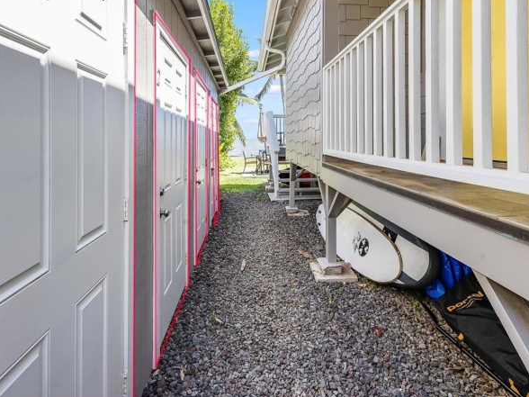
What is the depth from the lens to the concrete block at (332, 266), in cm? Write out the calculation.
Opposite edges: (316, 259), (344, 266)
Physical size across the line of sight ≈ 32.6 cm
Size in the image = √((344 - 316)² + (266 - 259)²) = 29 px
Focal length ≈ 330 px
Distance = focal length · physical size / size in the image = 330 · 32.6 / 29 = 371.0 cm
